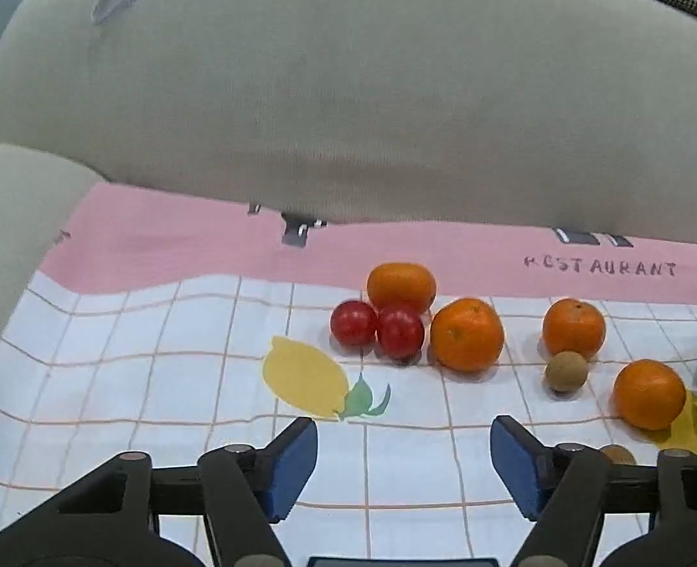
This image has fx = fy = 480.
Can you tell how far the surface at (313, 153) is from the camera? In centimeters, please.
It's about 43.9 centimeters away.

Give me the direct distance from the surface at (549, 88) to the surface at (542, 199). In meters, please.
It's about 0.112 meters.

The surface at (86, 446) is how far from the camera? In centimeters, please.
Maybe 24.7 centimeters.

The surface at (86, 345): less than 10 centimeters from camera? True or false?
false

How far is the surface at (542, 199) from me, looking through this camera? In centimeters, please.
I'd say 44.3 centimeters.

